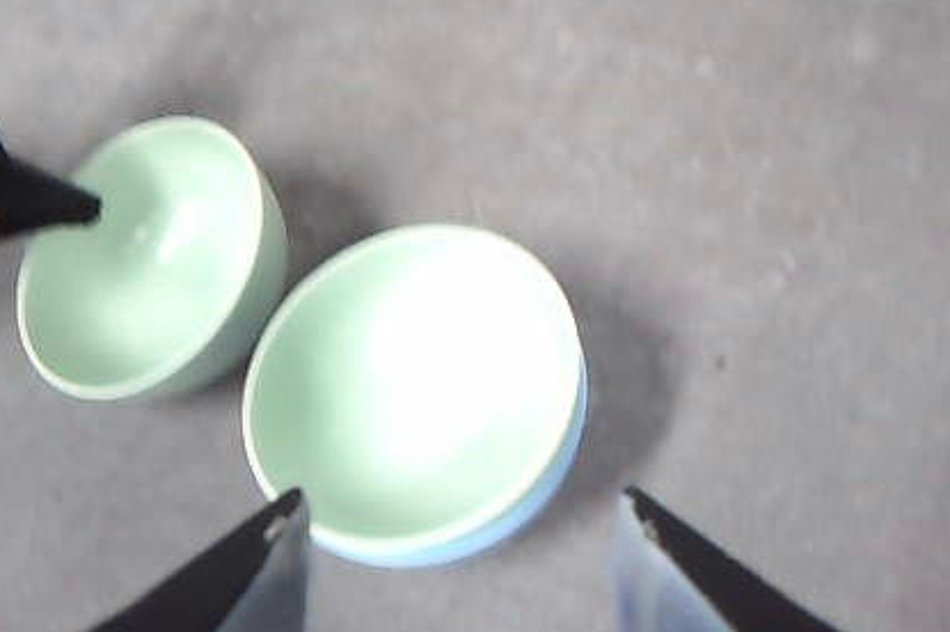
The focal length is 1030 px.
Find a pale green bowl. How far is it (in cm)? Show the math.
Location: (143, 301)
Endpoints: (78, 395), (237, 141)
Span in the image = sqrt((237 - 78)^2 + (395 - 141)^2) = 300 px
Physical span ≈ 13.7 cm
Distance = focal length * physical span / span in the image = 1030 * 13.7 / 300 = 47.0 cm
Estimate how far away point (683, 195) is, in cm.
48.7
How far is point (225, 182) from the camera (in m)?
0.510
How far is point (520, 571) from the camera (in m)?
0.422
